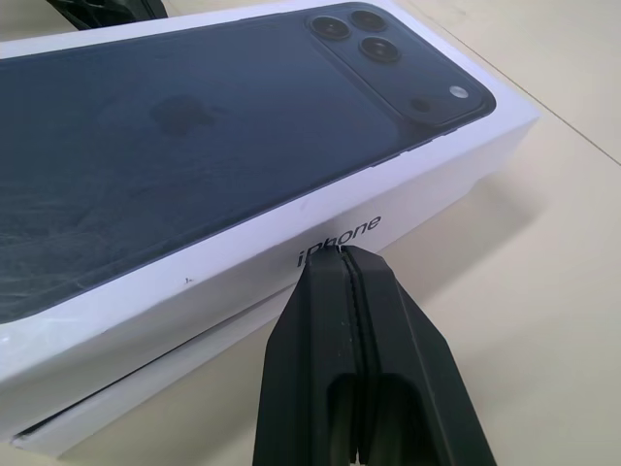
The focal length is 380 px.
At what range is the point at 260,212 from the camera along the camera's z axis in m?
0.086

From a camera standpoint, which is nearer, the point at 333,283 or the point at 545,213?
the point at 333,283

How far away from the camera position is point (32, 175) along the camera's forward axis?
84 mm

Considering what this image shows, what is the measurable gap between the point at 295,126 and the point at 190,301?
0.055 m

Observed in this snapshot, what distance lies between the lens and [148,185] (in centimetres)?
8.6

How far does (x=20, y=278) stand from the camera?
7.1 centimetres

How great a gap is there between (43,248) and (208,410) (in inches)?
2.26

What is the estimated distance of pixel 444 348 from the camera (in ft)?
0.213

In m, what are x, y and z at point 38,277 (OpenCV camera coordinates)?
(-0.051, 0.009, 0.072)

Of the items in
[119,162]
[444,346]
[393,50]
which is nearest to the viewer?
[444,346]

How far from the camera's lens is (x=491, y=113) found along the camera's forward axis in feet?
0.406

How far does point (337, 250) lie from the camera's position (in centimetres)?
9.5

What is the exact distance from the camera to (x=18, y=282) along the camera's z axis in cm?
7.0

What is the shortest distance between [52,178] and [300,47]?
88mm

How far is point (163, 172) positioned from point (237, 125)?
0.081ft

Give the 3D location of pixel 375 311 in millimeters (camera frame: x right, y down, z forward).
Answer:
(12, 14, 67)

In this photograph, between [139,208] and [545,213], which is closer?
[139,208]

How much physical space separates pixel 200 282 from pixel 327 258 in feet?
0.093

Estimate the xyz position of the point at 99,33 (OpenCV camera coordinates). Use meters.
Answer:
(-0.063, -0.061, 0.116)

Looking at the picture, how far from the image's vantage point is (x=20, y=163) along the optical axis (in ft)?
0.276

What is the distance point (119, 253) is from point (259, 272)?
30mm

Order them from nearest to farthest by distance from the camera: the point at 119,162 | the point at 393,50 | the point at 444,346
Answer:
the point at 444,346, the point at 119,162, the point at 393,50

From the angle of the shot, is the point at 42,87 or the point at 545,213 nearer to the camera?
the point at 42,87
